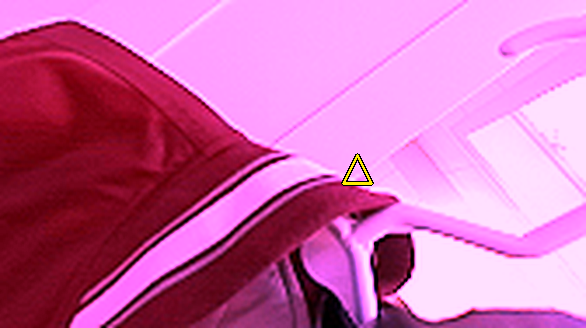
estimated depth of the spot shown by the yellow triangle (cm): 37.0
